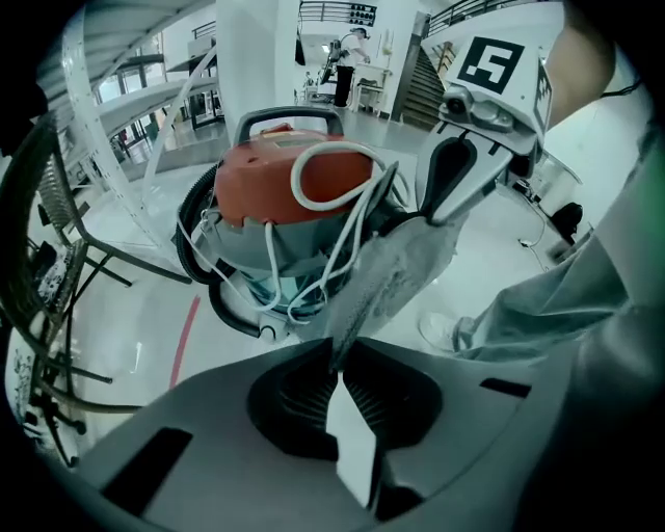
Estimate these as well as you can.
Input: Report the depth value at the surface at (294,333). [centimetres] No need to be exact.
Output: 41 cm
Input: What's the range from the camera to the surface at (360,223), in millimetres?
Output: 170 mm
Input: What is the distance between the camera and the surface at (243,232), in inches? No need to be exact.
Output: 6 in
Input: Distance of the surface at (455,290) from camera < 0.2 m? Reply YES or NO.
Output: NO
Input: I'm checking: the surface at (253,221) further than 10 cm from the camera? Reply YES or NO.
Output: YES
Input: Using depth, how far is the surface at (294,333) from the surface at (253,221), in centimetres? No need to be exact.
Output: 35 cm
